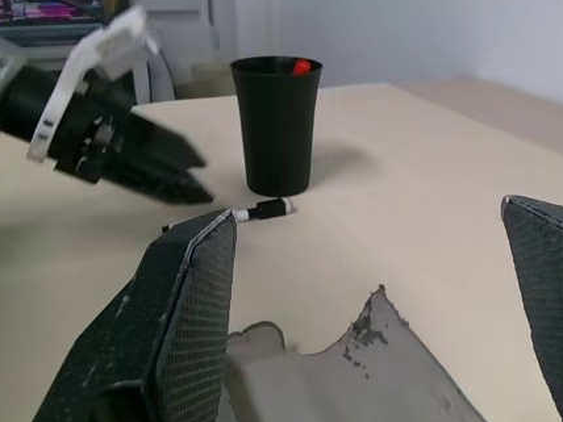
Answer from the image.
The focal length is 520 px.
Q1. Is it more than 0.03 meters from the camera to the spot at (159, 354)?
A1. yes

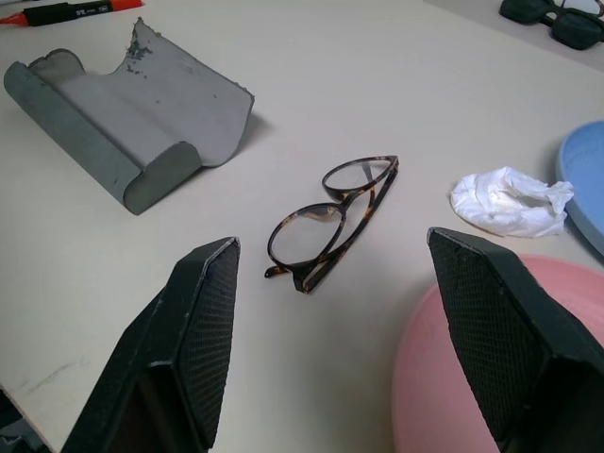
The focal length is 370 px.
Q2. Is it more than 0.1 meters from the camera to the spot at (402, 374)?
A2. yes

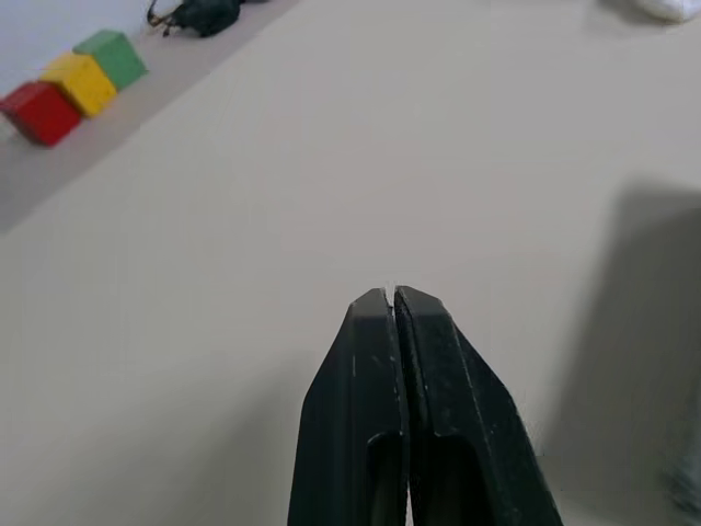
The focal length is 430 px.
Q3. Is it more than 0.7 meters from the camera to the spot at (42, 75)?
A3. no

